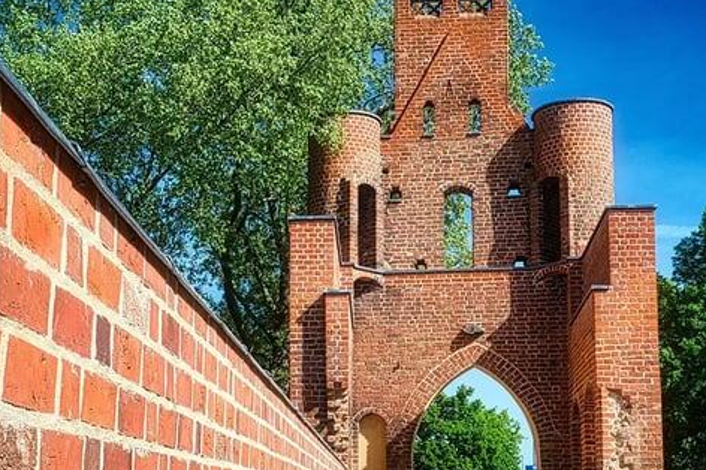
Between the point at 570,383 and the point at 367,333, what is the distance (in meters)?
4.32

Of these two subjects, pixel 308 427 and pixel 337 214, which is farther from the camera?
pixel 337 214

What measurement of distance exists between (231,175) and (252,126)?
1.96 metres

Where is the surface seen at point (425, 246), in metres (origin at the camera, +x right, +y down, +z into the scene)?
(1.63, 0.25, 24.05)

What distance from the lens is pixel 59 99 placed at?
22.4m

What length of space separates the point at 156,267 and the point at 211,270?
25265mm

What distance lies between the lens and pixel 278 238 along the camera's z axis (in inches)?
1097

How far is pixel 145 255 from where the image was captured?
217 centimetres

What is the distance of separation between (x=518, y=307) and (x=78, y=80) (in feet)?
34.0

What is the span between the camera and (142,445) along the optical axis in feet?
6.82

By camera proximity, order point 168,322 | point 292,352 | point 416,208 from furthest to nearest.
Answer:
point 416,208 → point 292,352 → point 168,322

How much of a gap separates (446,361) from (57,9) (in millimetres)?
13861

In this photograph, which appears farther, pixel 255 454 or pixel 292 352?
pixel 292 352

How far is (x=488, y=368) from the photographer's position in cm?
2249

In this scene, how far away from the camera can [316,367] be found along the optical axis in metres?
20.4

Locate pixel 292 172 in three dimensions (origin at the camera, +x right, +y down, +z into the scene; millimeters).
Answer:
(-1440, -1470, 25476)

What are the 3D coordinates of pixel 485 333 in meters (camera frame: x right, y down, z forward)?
(2.78, 2.06, 22.47)

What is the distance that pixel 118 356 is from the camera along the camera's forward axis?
1893 millimetres

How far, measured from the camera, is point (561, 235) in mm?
22864

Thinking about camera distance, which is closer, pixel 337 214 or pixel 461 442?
pixel 337 214

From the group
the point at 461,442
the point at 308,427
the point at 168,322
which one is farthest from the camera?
the point at 461,442

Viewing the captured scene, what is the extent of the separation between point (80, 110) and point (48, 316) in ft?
72.6

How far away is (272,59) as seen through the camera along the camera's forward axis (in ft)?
74.9
